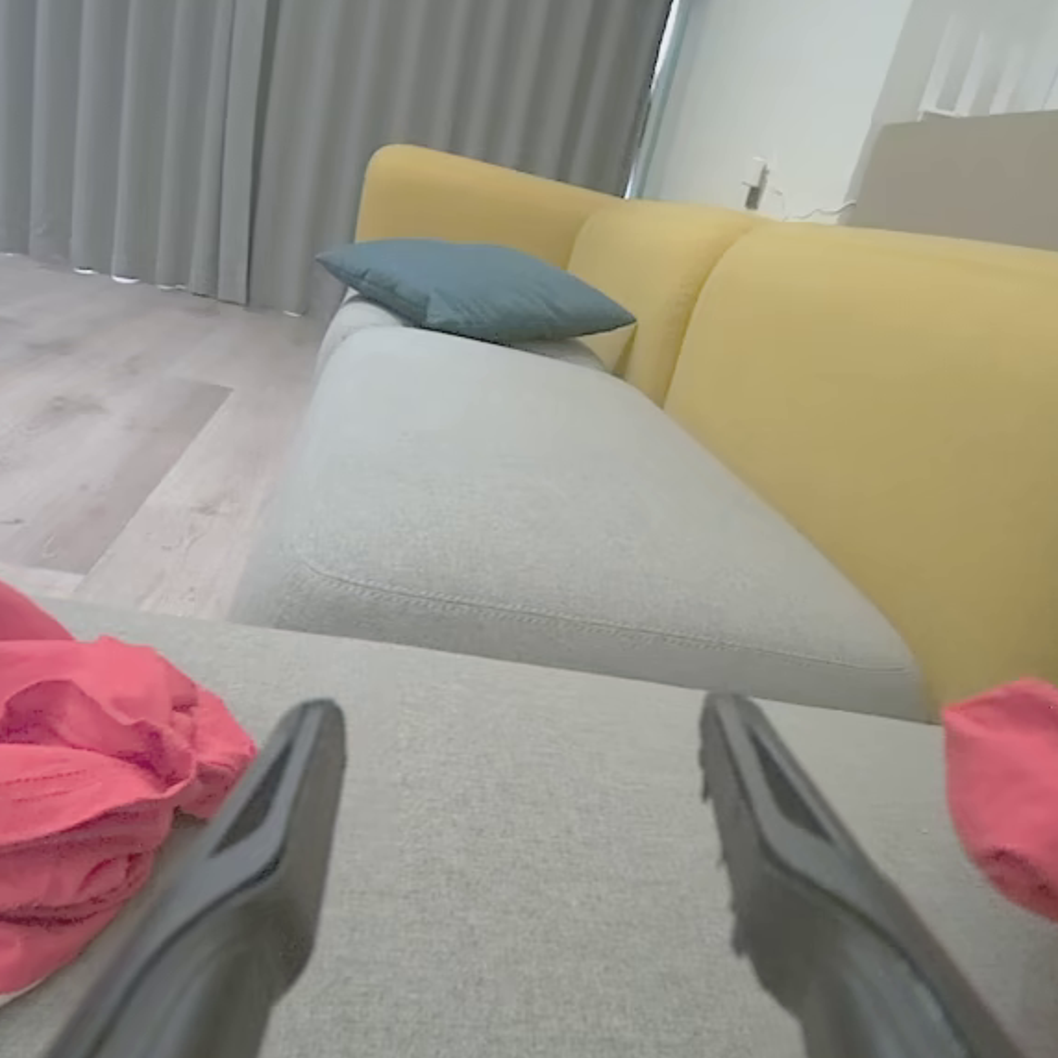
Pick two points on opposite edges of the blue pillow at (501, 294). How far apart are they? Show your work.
Real size ≈ 64.6 cm
Edges: (318, 260), (632, 319)
Size in the image = √((632 − 318)² + (319 − 260)²) = 319 px
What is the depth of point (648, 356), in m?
1.771
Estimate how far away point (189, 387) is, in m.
2.239
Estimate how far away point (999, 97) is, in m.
1.660
